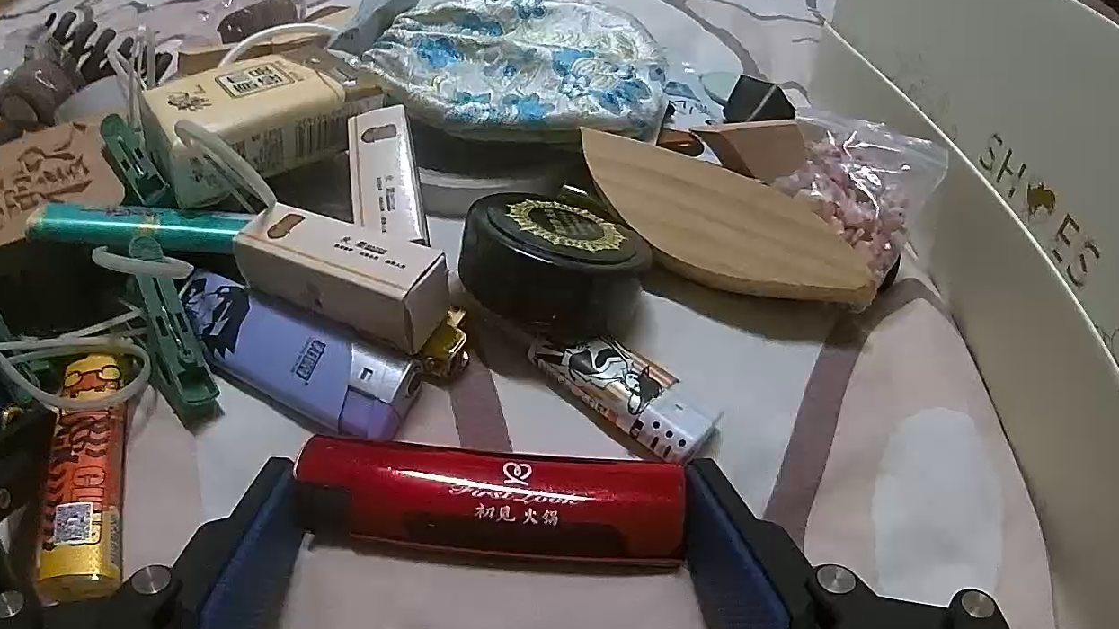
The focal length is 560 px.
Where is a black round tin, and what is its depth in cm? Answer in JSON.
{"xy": [552, 242], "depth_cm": 12.9}
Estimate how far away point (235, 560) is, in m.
0.08
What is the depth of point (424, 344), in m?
0.13
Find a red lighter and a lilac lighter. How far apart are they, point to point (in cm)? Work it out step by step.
Red lighter: pixel (493, 502), depth ≈ 10.2 cm
Lilac lighter: pixel (309, 367), depth ≈ 12.7 cm
Offset in the image plane ≈ 4.9 cm
Depth offset = 12.7 - 10.2 = 2.5 cm
Total distance = √(offset in the image plane² + depth offset²) = √(4.9² + 2.5²) = 5.5 cm
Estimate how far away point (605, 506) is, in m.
0.10
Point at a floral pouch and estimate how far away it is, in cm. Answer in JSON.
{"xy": [525, 71], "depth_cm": 17.6}
